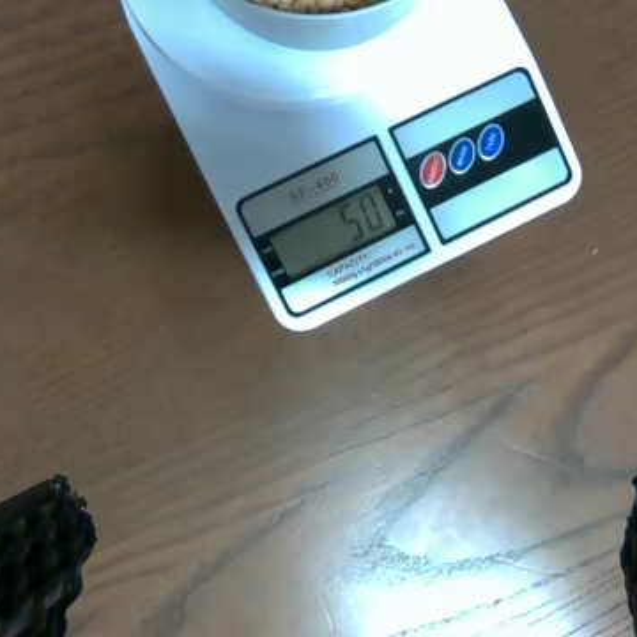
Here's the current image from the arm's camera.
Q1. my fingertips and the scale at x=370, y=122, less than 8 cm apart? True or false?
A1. False

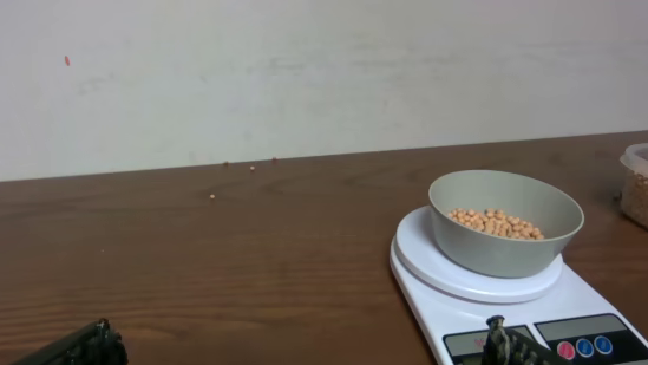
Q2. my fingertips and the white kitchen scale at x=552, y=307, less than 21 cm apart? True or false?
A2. False

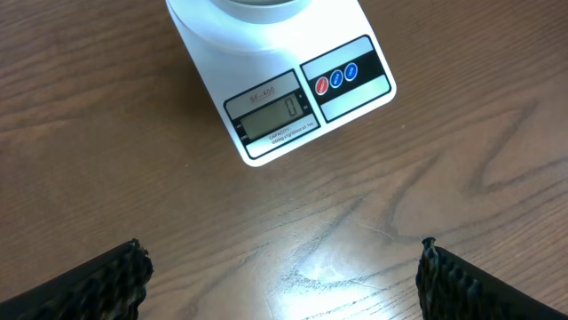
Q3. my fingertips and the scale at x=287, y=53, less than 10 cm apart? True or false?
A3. False

